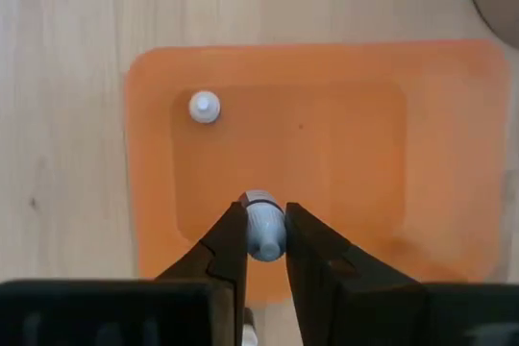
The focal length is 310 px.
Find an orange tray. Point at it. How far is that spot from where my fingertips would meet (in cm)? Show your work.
Where the fingertips would meet: at (267, 226), depth ≈ 10.9 cm
Orange tray: at (358, 129), depth ≈ 21.6 cm
Ahead = object depth − fingertip depth = 21.6 − 10.9 = 10.7 cm
Right of the fingertips ≈ 7.4 cm
Down from the fingertips ≈ -5.0 cm
Distance = √(ahead² + right² + down²) = √(10.7² + 7.4² + (-5.0)²) = 13.9 cm
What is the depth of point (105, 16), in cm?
19.8
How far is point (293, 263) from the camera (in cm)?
8.9
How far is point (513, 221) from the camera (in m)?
0.23
